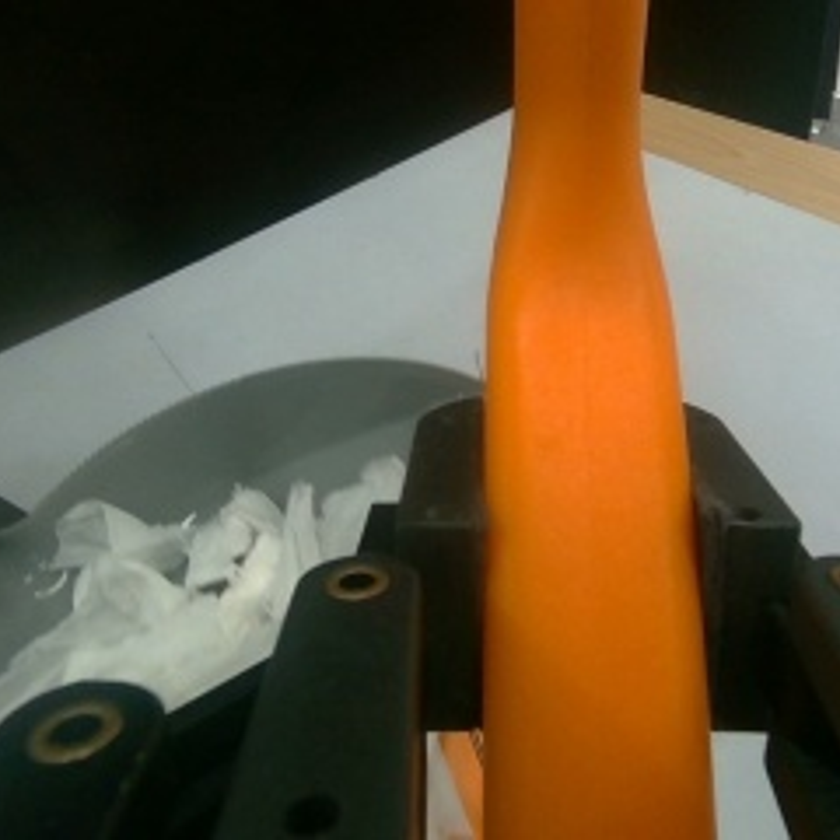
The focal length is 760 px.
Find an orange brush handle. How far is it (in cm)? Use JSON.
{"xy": [596, 684], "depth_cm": 7.3}
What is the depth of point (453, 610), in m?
0.078
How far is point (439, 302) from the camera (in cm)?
38.3
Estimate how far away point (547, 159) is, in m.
0.094
